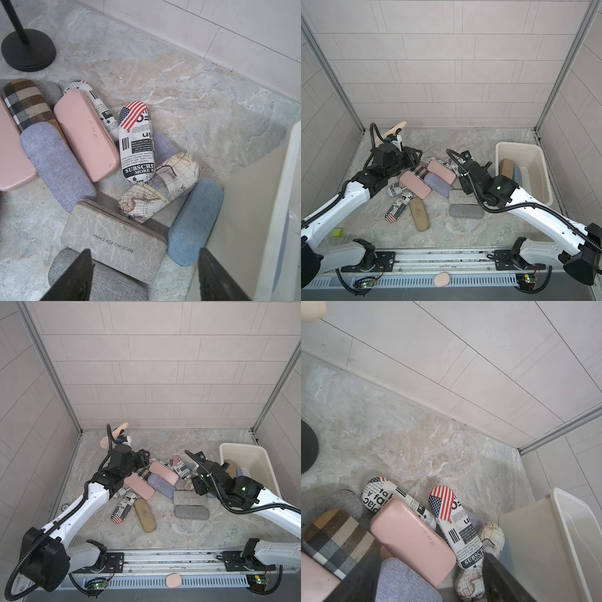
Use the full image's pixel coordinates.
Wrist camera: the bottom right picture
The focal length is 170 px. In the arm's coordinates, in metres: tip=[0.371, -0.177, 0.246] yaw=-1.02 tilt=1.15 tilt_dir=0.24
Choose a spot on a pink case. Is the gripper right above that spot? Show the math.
Pink case: at (413, 540)
Spot straight below the gripper: (348, 568)
Offset right in the image ≈ 0.082 m
Offset up in the image ≈ 0.038 m
Image right, in the arm's axes = (cos(yaw), sin(yaw)) = (cos(-1.02), sin(-1.02)) = (0.523, -0.852)
Image up, in the arm's axes = (-sin(yaw), cos(yaw)) = (0.852, 0.523)
Move = offset right · image right + offset up · image up = 0.082 · (0.523, -0.852) + 0.038 · (0.852, 0.523) = (0.075, -0.050) m
New position = tip + move = (0.371, -0.177) + (0.075, -0.050) = (0.446, -0.227) m
Distance to move = √(0.075² + (-0.050)²) = 0.090 m
Lined up (within 0.02 m)? 0.090 ≥ 0.02, so no
